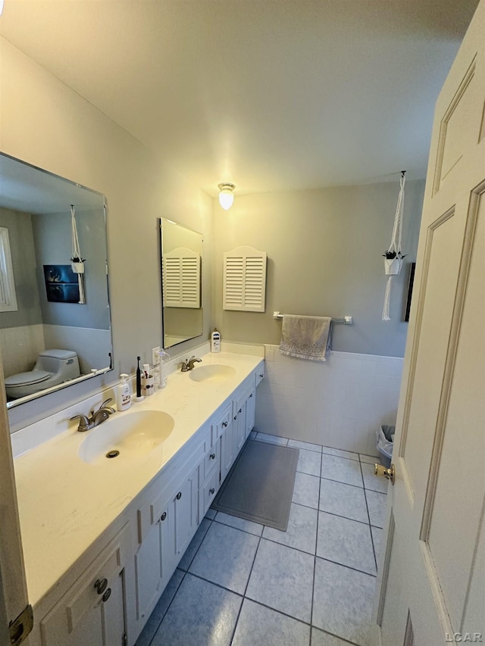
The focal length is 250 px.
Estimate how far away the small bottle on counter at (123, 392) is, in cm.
136.0
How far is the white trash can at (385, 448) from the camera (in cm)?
210.2
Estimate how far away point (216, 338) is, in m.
2.529
